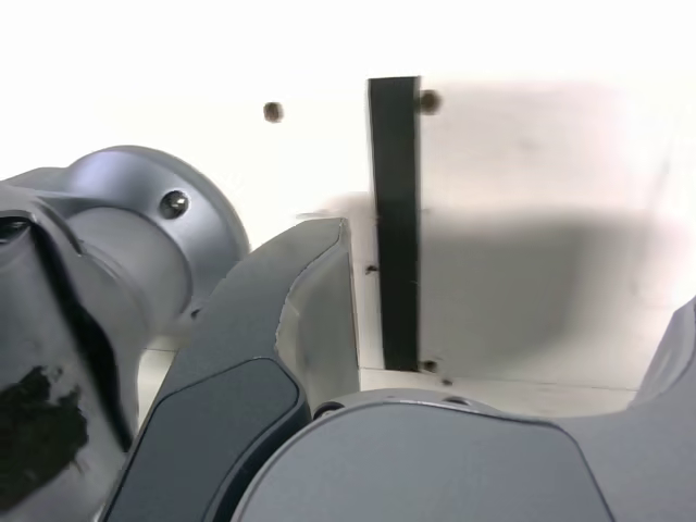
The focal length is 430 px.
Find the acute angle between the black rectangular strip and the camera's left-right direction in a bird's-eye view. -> roughly 85 deg
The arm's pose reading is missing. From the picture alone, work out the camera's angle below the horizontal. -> roughly 59 deg
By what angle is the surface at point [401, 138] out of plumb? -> roughly 90 deg
